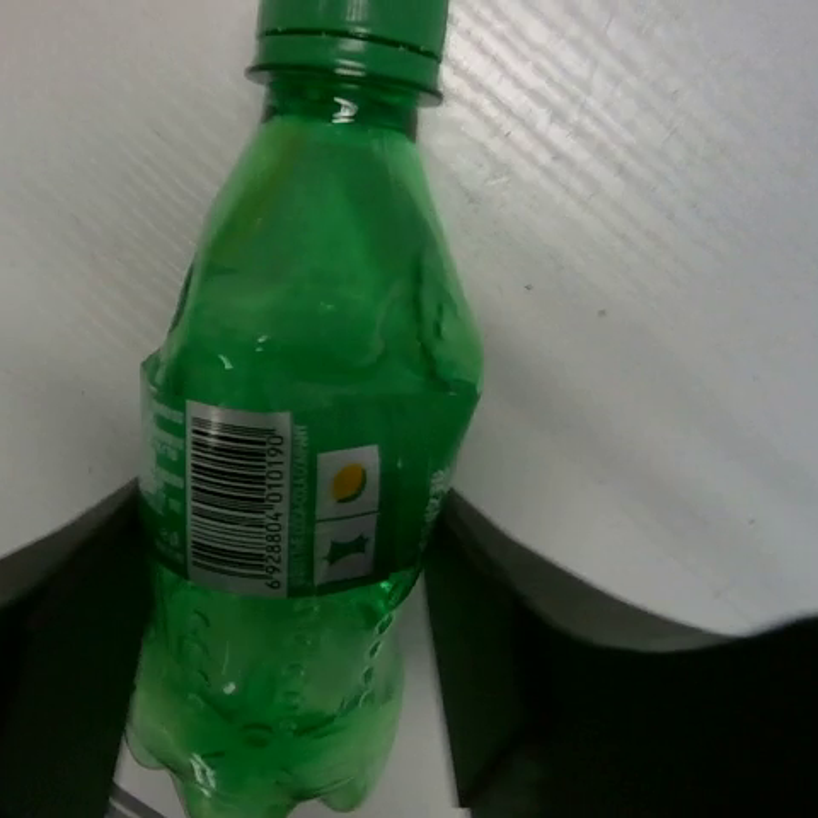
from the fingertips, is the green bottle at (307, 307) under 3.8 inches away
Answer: Yep.
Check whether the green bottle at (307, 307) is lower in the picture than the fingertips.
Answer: Nope.
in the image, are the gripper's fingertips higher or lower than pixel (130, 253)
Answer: Lower.
